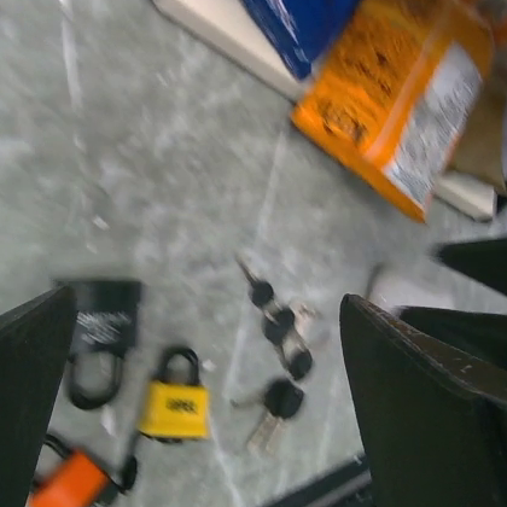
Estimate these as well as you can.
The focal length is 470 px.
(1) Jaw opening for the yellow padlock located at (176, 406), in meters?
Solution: 0.044m
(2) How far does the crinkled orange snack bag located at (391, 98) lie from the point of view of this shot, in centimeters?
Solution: 41.4cm
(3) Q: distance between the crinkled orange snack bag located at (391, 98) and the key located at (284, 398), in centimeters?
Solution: 27.7cm
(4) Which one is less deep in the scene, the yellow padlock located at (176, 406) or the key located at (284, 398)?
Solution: The yellow padlock
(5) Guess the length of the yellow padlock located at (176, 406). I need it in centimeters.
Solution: 6.4cm
